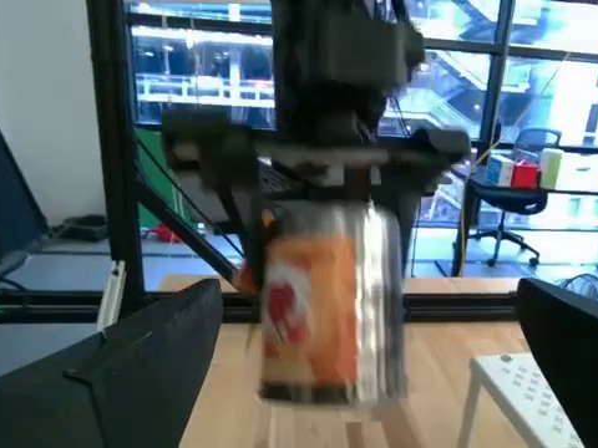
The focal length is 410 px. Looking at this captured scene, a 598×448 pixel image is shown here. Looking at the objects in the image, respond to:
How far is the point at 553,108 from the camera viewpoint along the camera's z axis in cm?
357.0

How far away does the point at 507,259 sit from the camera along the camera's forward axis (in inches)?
122.65

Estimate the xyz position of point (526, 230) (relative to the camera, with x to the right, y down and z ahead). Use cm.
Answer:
(214.3, 6.6, 359.8)

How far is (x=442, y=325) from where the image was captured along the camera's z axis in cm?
68.0

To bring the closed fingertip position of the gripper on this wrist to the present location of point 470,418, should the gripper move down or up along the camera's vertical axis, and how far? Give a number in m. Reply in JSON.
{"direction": "down", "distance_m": 0.161}

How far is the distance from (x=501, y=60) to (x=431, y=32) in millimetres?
683

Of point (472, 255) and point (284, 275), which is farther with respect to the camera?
point (472, 255)

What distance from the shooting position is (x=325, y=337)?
181 mm

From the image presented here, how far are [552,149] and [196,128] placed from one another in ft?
7.976

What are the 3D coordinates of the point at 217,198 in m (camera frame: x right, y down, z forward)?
(-0.046, -0.015, 0.237)

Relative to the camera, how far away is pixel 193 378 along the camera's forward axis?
0.301 feet

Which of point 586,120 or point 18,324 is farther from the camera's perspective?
point 586,120

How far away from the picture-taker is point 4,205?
2.709 metres

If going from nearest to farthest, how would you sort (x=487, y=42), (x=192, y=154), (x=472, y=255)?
(x=192, y=154), (x=472, y=255), (x=487, y=42)

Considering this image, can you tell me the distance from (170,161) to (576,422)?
21.5 cm

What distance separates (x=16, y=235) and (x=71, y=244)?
40.9 cm

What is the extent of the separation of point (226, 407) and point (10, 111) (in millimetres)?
3289

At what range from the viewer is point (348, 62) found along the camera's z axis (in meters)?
0.182

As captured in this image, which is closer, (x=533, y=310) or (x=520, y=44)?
(x=533, y=310)

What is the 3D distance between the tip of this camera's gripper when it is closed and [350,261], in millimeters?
80

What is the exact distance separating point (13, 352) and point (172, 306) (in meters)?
0.676

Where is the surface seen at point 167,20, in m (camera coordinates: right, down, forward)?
(-1.029, -1.606, 3.273)

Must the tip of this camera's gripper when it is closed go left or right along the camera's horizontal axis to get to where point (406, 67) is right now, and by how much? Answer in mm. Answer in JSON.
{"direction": "right", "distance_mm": 31}

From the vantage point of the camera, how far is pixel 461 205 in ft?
8.522

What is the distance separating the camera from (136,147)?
600 millimetres

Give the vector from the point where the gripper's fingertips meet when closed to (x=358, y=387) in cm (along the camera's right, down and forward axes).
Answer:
(0.5, 5.4, 6.9)

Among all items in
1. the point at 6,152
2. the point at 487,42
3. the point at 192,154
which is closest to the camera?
the point at 192,154
